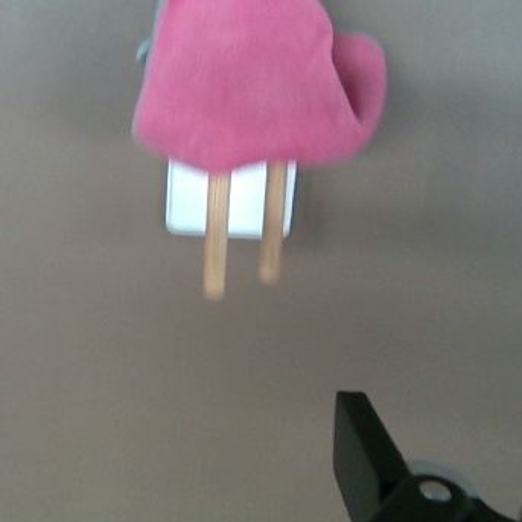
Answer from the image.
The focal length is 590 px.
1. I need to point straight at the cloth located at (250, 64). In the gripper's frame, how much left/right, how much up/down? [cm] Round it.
Move 4 cm right and 13 cm up.
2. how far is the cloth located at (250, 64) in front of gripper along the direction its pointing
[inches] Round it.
7 in or so.
